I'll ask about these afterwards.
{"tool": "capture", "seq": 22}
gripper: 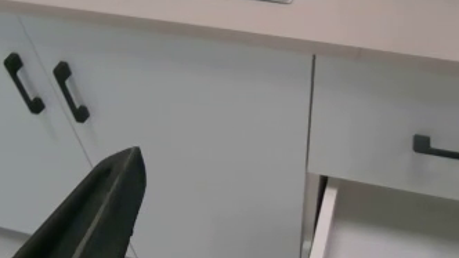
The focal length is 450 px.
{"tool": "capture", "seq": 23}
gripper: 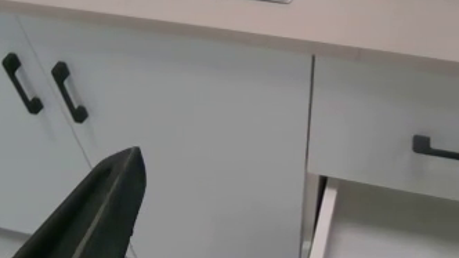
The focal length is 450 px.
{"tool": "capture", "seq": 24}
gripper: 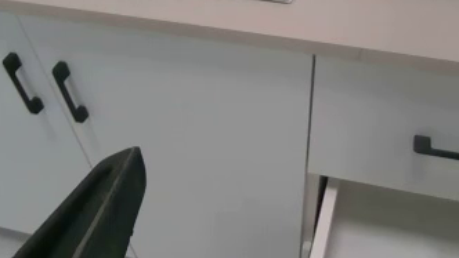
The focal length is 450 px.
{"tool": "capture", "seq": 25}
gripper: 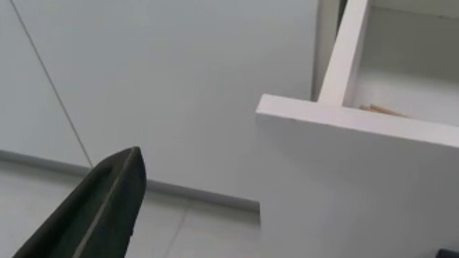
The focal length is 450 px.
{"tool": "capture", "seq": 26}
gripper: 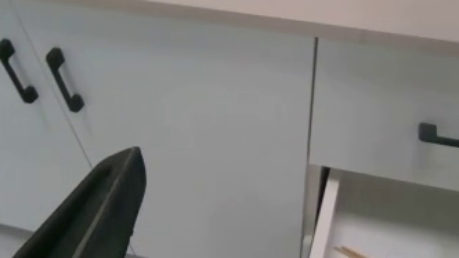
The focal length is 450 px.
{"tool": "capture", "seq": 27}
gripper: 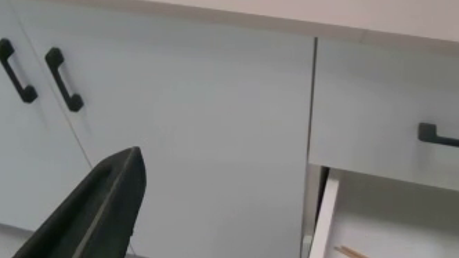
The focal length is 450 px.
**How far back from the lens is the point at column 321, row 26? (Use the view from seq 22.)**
Approximately 526 mm.

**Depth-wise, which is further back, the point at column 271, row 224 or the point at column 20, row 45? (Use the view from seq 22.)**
The point at column 271, row 224.

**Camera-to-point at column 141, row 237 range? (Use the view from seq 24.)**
Approximately 1010 mm.

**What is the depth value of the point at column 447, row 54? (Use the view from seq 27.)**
Approximately 463 mm.

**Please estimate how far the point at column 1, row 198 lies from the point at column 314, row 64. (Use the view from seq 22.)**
Approximately 823 mm.

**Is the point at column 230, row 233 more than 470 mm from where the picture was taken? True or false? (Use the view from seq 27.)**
True.

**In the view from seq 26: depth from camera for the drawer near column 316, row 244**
Approximately 613 mm.

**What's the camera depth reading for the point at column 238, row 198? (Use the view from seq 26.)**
Approximately 788 mm.

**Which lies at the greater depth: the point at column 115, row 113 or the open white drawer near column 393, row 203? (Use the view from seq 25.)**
The point at column 115, row 113.

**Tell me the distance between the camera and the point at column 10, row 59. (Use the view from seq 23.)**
Approximately 691 mm.

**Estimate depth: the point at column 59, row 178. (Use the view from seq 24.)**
Approximately 919 mm.

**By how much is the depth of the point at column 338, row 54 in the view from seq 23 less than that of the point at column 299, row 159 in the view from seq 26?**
163 mm.

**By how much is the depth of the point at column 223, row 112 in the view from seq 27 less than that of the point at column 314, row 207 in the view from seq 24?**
99 mm.

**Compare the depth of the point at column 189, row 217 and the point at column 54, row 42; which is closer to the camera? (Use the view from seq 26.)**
The point at column 54, row 42.

